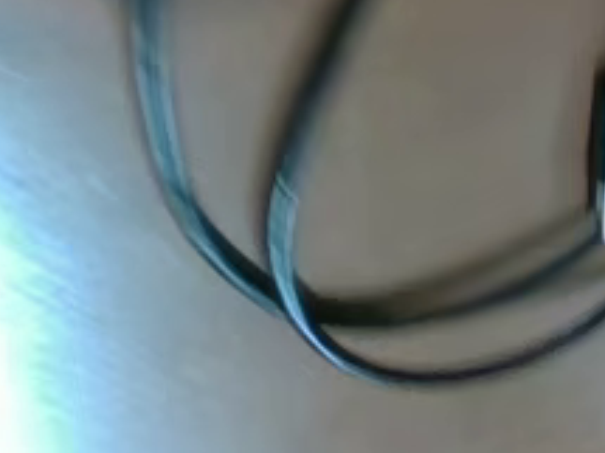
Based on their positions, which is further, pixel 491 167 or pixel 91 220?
pixel 491 167

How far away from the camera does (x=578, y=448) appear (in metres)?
0.291

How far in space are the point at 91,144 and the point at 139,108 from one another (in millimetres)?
10

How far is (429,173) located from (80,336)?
80 mm

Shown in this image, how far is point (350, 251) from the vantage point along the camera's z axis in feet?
0.651

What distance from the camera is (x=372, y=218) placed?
197mm

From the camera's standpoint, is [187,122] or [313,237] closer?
[187,122]

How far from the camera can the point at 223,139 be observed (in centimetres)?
16.7

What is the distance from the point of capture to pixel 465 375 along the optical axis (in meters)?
0.242

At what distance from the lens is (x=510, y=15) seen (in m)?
0.187

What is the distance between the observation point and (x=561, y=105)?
209 millimetres

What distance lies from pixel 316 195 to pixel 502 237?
0.058m

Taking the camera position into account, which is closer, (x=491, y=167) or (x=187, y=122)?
(x=187, y=122)

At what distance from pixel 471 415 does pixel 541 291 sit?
0.039 metres

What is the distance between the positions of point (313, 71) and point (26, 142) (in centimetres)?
5.4

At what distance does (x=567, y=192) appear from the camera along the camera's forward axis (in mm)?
225

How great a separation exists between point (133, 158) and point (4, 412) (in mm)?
55

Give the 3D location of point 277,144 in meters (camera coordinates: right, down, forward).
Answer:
(-0.005, -0.016, 0.174)

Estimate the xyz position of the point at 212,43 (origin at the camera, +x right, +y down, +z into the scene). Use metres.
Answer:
(-0.016, -0.032, 0.156)

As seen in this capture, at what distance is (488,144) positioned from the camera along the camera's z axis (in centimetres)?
20.3

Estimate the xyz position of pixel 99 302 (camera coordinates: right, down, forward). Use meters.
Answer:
(-0.038, 0.014, 0.172)
